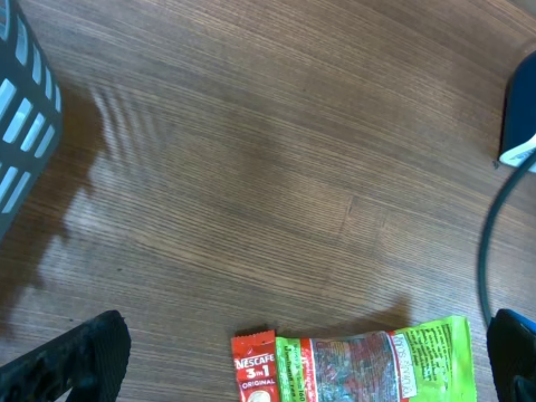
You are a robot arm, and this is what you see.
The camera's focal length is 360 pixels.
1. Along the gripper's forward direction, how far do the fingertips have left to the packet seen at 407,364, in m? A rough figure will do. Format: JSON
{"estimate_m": 0.13}
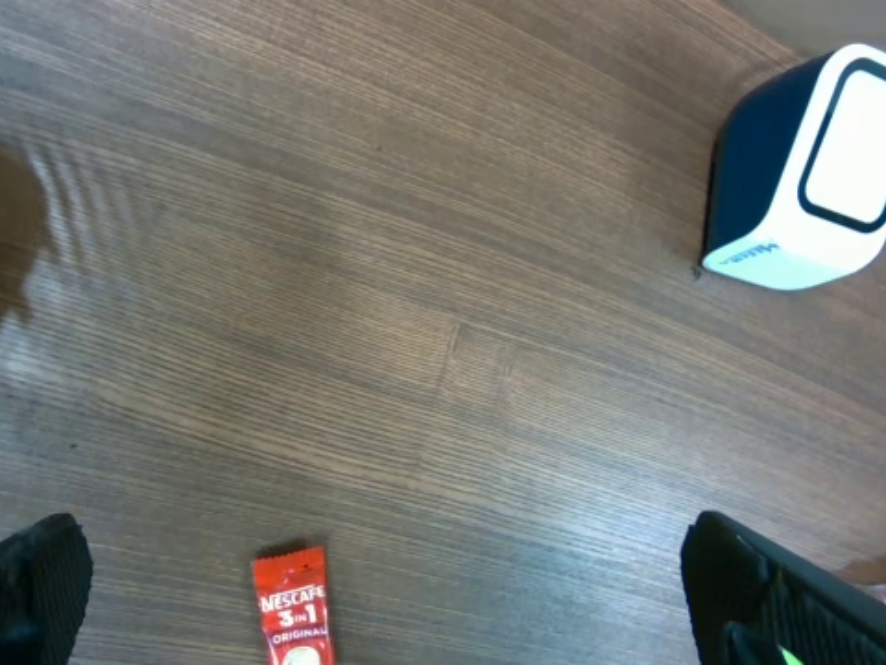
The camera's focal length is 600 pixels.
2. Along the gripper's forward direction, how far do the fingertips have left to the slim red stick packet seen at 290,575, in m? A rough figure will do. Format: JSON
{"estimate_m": 0.13}
